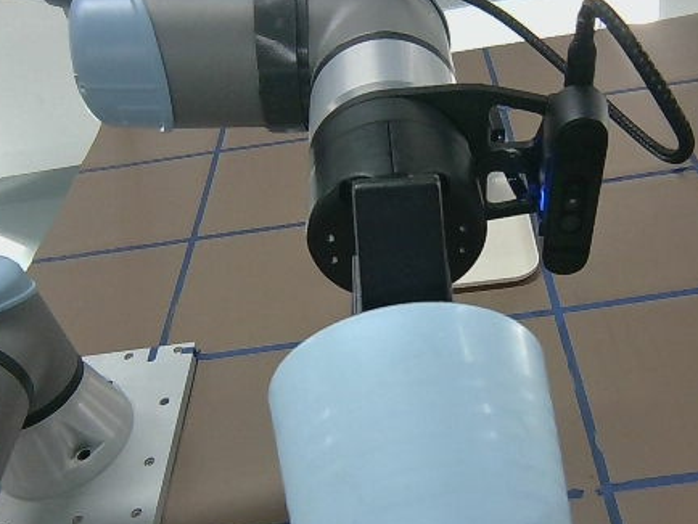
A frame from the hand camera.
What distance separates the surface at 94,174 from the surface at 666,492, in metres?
1.033 metres
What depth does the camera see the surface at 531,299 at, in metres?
0.868 metres
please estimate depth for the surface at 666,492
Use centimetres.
64.5 centimetres
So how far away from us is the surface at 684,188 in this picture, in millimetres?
968 millimetres
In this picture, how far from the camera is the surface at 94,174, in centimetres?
130.5 centimetres
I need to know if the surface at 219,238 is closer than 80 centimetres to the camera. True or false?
false
